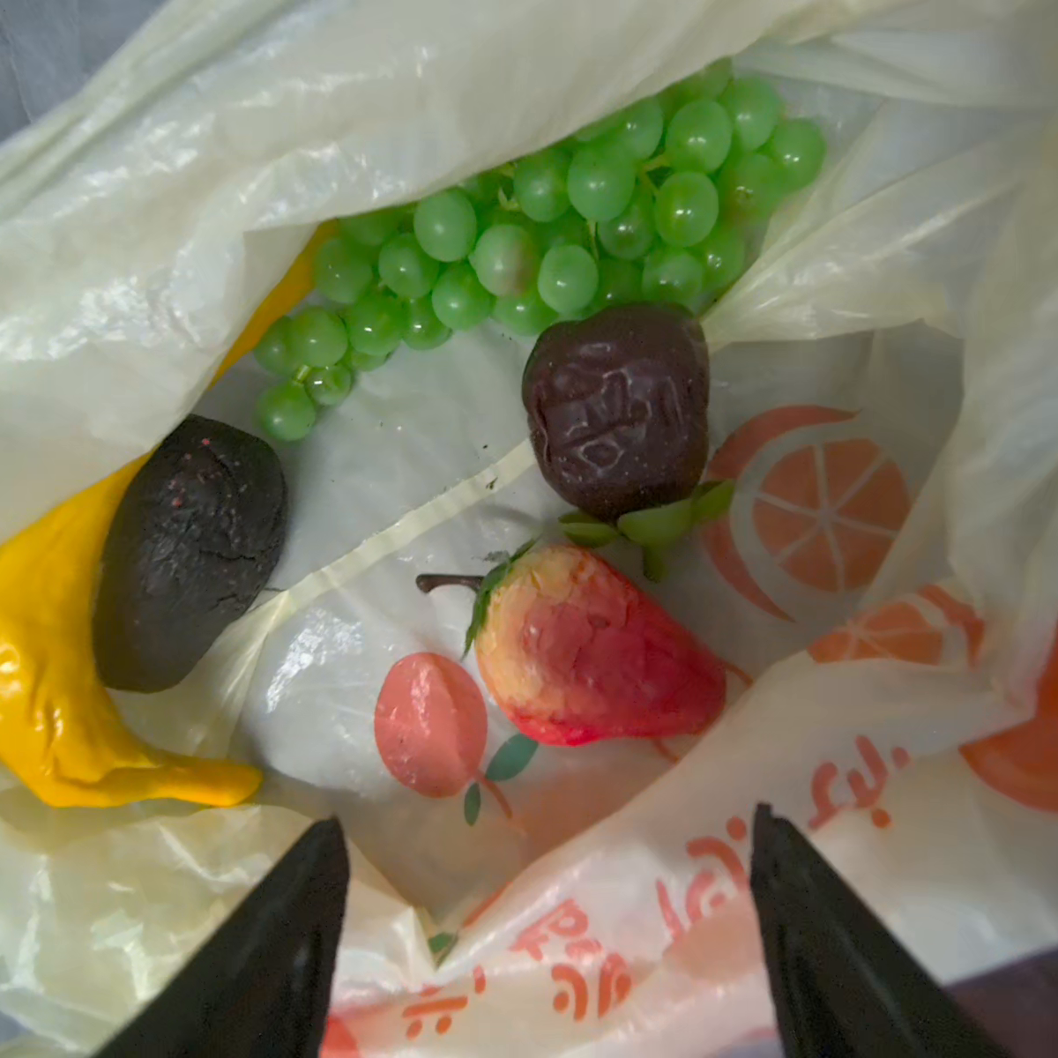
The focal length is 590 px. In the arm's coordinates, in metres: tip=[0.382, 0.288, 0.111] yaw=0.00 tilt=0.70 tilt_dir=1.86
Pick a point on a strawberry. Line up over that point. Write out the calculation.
Strawberry: at (591, 666)
Going straight down, the gripper lands at: (606, 750)
Error right in the image ≈ 0.002 m
Error up in the image ≈ 0.025 m
Image right, in the arm's axes = (cos(yaw), sin(yaw)) = (cos(0.00), sin(0.00)) = (1.000, 0.000)
Image up, in the arm's axes = (-sin(yaw), cos(yaw)) = (0.000, 1.000)
Move = error right × image right + error up × image up = 0.002 × (1.000, 0.000) + 0.025 × (0.000, 1.000) = (0.002, 0.025) m
New position = tip + move = (0.382, 0.288) + (0.002, 0.025) = (0.384, 0.313) m
Length of the move = √(0.002² + 0.025²) = 0.025 m
Already lined up (within 0.02 m)? 0.025 ≥ 0.02, so no
